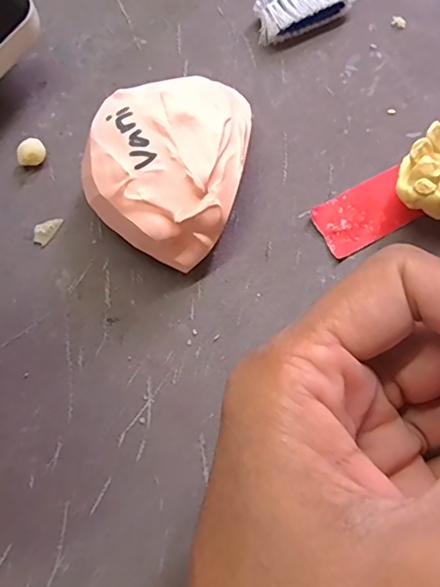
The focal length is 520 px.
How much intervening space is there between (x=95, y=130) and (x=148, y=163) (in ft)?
0.070

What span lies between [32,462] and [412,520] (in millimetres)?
113

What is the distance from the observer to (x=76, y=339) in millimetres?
171

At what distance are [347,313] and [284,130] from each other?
9.8 centimetres

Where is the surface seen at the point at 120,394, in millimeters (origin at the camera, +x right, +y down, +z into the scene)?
(-31, 31, 165)

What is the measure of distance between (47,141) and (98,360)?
0.085 meters

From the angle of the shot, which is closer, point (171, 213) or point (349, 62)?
point (171, 213)

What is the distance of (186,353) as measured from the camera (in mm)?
166

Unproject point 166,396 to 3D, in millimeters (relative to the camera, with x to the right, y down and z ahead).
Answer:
(-17, 32, 164)

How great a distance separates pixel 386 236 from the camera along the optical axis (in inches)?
6.84

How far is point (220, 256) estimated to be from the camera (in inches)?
6.90

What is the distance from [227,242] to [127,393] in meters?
0.059

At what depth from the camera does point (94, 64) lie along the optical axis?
0.202m

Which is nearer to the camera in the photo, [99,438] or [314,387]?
[314,387]

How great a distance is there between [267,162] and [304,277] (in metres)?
0.045

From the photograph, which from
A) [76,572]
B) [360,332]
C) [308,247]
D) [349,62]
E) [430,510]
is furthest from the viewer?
[349,62]

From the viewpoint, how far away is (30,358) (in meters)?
0.169

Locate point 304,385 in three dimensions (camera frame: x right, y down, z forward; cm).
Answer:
(1.8, 1.9, 10.9)

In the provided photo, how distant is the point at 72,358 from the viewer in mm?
168

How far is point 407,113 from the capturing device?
18.7cm

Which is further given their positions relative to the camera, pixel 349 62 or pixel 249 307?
pixel 349 62

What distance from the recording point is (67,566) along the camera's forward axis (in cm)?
15.2

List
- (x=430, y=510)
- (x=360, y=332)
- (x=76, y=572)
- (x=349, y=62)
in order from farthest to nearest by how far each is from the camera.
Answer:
(x=349, y=62) → (x=76, y=572) → (x=360, y=332) → (x=430, y=510)
